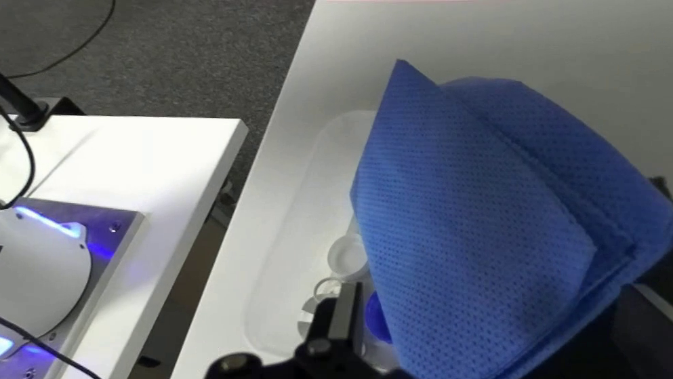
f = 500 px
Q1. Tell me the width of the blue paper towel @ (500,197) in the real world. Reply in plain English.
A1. Something like 0.131 m.

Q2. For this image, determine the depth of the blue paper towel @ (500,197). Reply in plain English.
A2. Somewhere near 0.227 m.

